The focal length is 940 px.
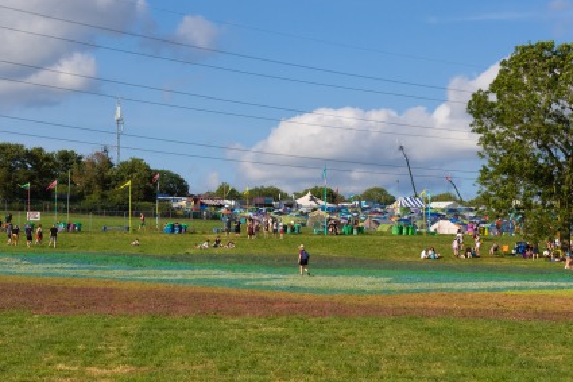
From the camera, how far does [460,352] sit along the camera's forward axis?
63.3 ft

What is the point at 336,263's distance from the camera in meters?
60.0

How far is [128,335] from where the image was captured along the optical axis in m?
21.4

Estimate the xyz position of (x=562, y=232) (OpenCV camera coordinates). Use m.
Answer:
(20.06, 3.05, 70.53)

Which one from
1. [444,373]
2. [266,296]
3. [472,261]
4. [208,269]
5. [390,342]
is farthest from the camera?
[472,261]

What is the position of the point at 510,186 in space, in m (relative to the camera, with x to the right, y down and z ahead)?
(17.06, -0.31, 73.70)

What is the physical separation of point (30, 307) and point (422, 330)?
11.5 meters

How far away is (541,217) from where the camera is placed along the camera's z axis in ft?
232

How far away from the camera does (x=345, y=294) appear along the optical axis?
1410 inches

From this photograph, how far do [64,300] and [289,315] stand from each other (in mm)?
7664

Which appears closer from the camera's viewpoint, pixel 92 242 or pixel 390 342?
pixel 390 342

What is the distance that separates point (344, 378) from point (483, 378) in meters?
2.33

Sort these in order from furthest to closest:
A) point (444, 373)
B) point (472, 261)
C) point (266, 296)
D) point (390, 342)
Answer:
point (472, 261) → point (266, 296) → point (390, 342) → point (444, 373)

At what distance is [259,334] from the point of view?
22.1 meters

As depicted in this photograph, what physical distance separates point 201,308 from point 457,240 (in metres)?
45.6

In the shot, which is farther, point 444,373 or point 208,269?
point 208,269

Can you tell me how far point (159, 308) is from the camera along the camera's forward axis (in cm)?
2777

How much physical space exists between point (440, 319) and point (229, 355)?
9638 millimetres

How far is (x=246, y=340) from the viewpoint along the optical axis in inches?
815

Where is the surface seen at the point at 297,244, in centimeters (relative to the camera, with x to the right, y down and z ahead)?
(81, 423, 7388)

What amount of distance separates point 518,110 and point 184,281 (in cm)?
4164

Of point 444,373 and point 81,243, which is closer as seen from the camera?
point 444,373

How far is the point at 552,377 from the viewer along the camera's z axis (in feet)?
53.6
